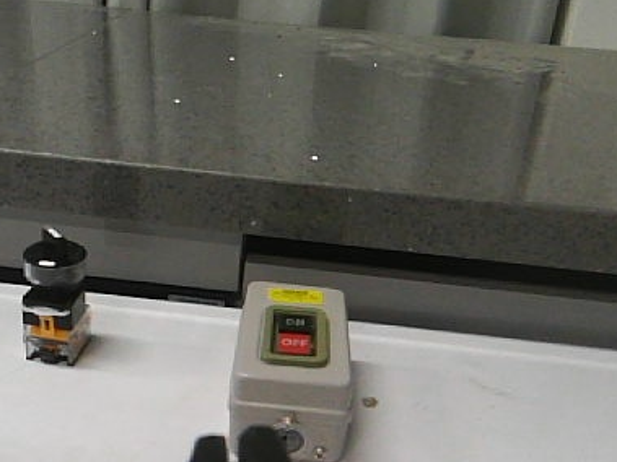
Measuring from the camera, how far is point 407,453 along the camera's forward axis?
0.41 metres

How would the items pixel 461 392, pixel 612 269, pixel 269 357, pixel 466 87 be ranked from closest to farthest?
pixel 269 357
pixel 461 392
pixel 612 269
pixel 466 87

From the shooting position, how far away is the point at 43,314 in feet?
1.41

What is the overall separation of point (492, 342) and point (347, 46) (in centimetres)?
51.2

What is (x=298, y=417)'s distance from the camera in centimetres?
37.8

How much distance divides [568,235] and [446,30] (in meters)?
0.64

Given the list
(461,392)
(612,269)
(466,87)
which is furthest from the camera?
(466,87)

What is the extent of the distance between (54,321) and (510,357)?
0.28 metres

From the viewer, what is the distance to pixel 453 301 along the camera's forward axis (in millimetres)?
530

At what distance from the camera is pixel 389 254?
52.2cm

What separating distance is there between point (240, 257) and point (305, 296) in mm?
94

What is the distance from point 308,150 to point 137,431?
0.777ft

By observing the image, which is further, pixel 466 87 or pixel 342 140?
pixel 466 87

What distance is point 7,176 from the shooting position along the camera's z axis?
1.614ft

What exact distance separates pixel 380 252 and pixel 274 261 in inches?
2.69

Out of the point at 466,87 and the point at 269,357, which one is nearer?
the point at 269,357

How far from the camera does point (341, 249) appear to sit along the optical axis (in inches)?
20.72

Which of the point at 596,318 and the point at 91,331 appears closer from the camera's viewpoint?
the point at 91,331

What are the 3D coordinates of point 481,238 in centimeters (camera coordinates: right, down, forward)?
(10.3, 0.5, 49.8)

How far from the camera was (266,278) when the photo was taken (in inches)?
20.91

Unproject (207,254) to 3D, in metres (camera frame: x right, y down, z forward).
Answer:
(-0.067, 0.016, 0.527)

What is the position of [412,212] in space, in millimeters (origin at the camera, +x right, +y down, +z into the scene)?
(62, -11, 493)

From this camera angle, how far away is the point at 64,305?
43.2 centimetres
